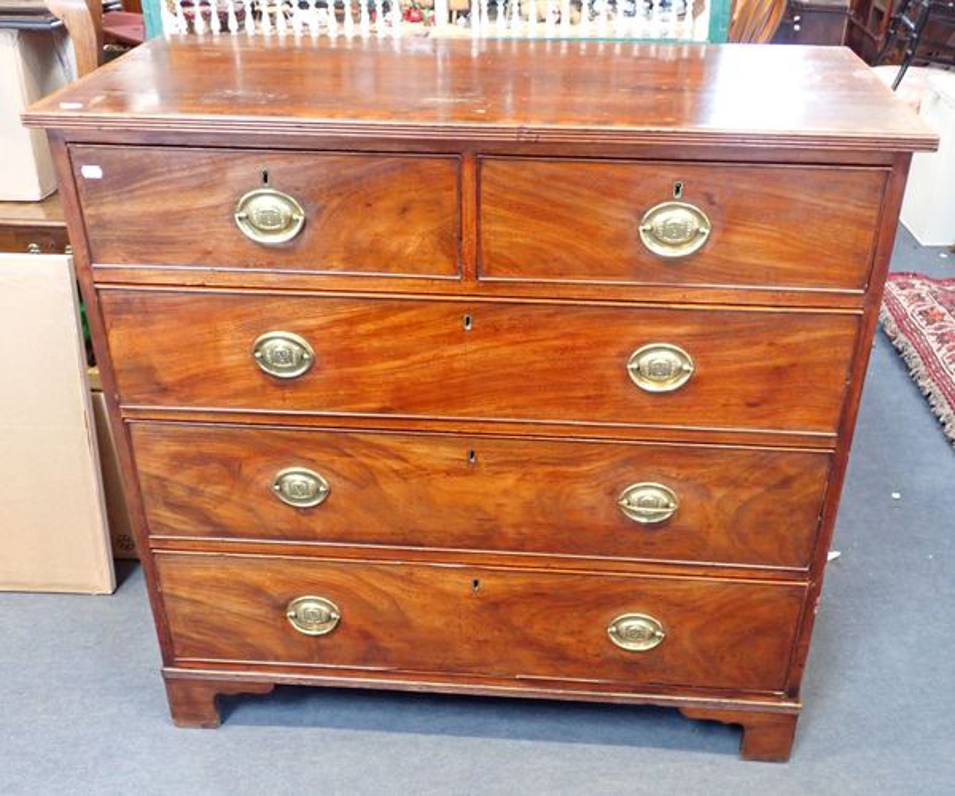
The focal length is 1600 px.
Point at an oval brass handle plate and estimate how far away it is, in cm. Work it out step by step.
Location: (674, 230)
Opposite edges: (640, 231), (710, 226)
Size in pixels = sqrt((710 - 640)^2 + (231 - 226)^2) = 70 px
Actual size: about 8.8 cm
Depth = focal length * actual size / size in pixels = 1600 * 8.8 / 70 = 201.1 cm
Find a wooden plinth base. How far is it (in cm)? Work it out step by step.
Location: (753, 725)
Opposite edges: (166, 691), (791, 734)
Size in pixels = sqrt((791 - 166)^2 + (734 - 691)^2) = 626 px
Actual size: about 95.2 cm
Depth = focal length * actual size / size in pixels = 1600 * 95.2 / 626 = 243.3 cm
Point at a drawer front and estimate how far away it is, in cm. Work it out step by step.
Location: (483, 360)
Opposite edges: (113, 347), (845, 373)
Size in pixels = sqrt((845 - 113)^2 + (373 - 347)^2) = 732 px
Actual size: about 97.3 cm
Depth = focal length * actual size / size in pixels = 1600 * 97.3 / 732 = 212.7 cm
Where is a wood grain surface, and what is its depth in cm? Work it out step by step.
Location: (491, 94)
Opposite edges: (32, 107), (936, 139)
Size in pixels = sqrt((936 - 32)^2 + (139 - 107)^2) = 905 px
Actual size: about 118.1 cm
Depth = focal length * actual size / size in pixels = 1600 * 118.1 / 905 = 208.8 cm
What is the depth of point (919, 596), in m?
2.750
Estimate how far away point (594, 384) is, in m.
2.133
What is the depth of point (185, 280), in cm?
210.3
